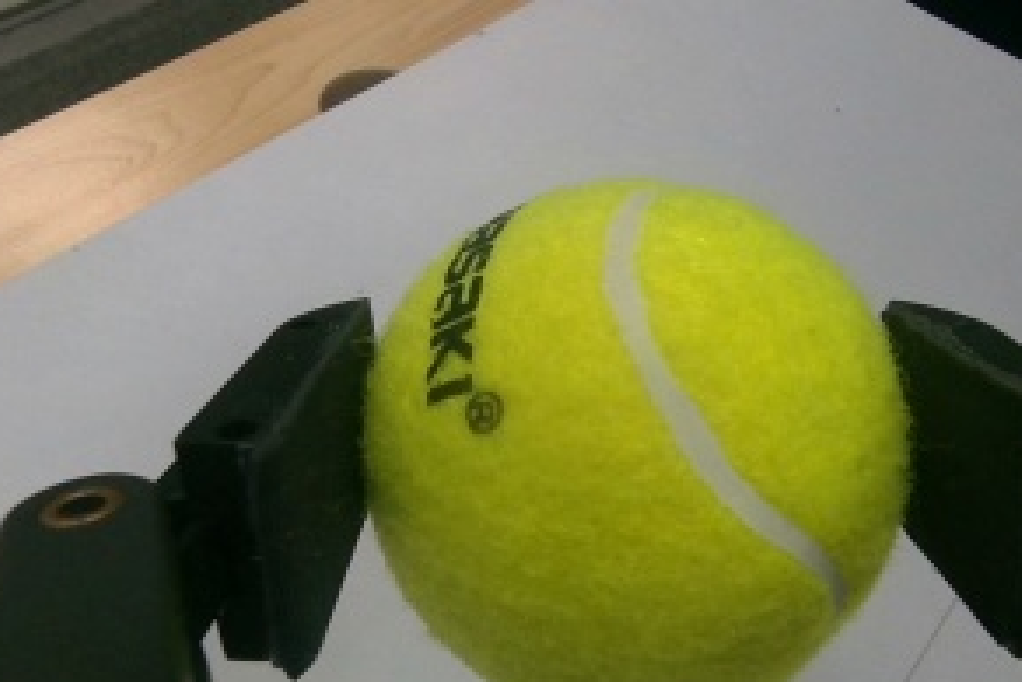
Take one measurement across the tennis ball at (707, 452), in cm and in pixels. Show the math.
True size: about 5.6 cm
Edge pixels: (369, 452), (904, 452)
Size in the image = 904 - 369 = 535 px
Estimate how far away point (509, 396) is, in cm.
6.6
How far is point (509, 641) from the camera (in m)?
0.074
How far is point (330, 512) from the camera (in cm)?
8.5
